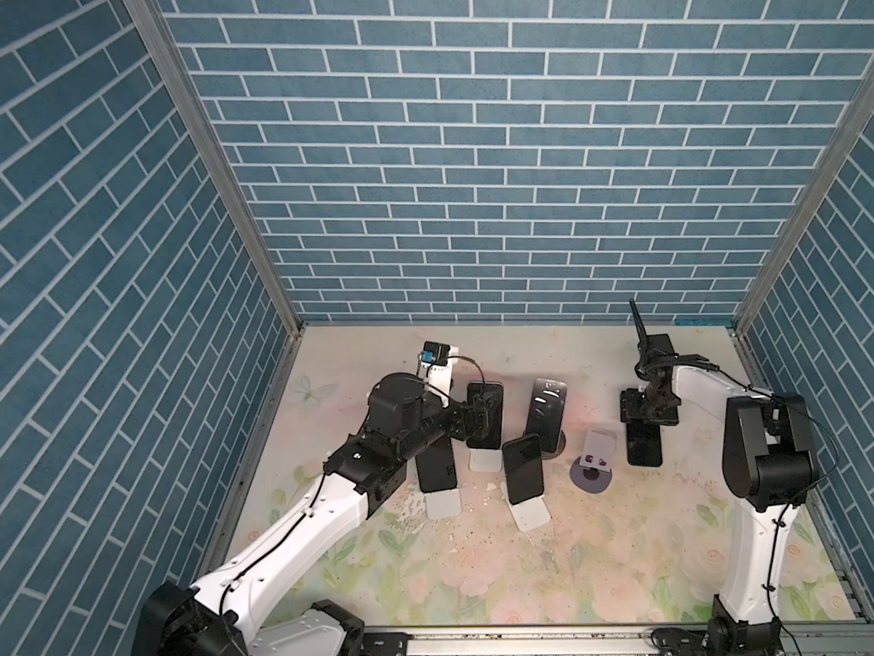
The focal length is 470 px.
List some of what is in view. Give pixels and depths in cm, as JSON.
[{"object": "phone on front white stand", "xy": [525, 480], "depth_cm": 90.1}, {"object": "white stand", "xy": [487, 460], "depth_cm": 98.0}, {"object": "phone on dark round stand", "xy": [547, 410], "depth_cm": 95.3}]
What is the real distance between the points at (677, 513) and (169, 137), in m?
1.159
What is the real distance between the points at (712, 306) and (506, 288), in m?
0.555
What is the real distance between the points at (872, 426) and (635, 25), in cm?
80.5
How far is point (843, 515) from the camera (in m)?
0.918
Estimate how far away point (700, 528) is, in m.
0.899
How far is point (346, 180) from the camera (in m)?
0.975
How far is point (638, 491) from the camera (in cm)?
94.7
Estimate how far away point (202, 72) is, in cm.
82.1
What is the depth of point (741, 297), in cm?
122.9
